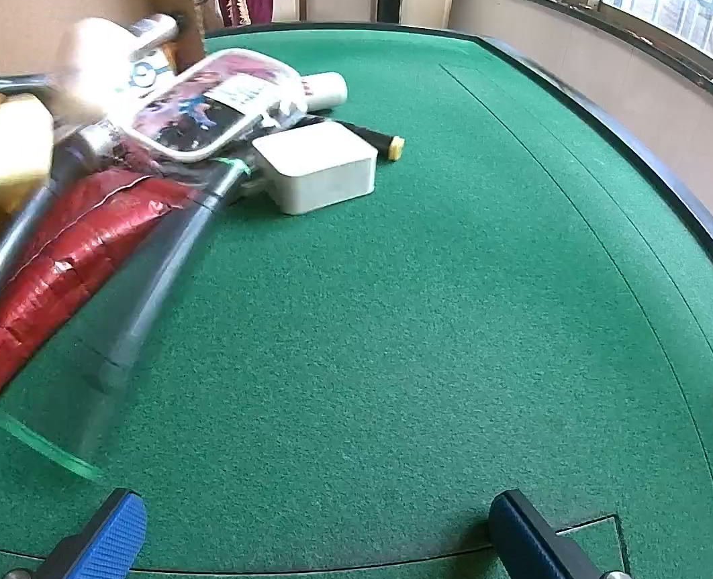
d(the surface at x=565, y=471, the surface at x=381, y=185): 16.6 cm.
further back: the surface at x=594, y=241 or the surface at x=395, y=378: The surface at x=594, y=241.
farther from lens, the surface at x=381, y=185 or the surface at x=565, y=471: The surface at x=381, y=185.
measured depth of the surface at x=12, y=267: 12.4 cm.
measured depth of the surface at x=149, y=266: 15.1 cm.
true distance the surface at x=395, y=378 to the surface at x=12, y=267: 15.8 cm.
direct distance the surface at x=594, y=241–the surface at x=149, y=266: 22.7 cm.
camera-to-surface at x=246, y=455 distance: 11.6 cm.
